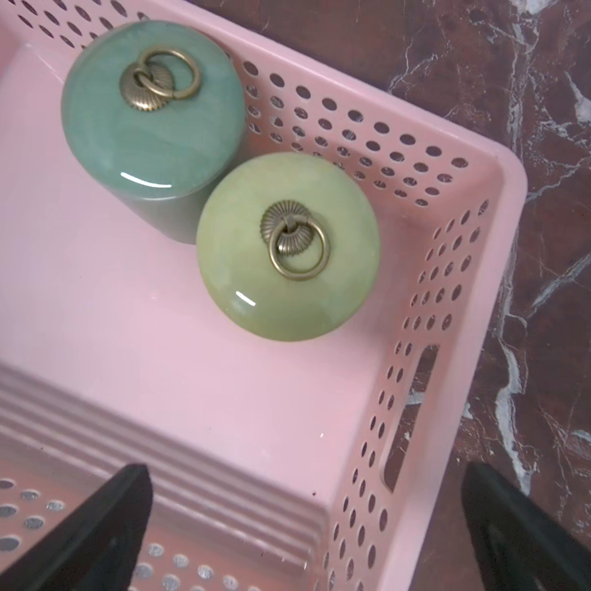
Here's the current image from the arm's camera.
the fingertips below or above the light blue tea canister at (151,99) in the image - Below
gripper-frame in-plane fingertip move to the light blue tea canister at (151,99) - Left 0.065 m, then up 0.093 m
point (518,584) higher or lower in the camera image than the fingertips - Lower
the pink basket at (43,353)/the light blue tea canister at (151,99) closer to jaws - The light blue tea canister
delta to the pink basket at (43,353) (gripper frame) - Left 0.167 m, then down 0.039 m, then forward 0.107 m
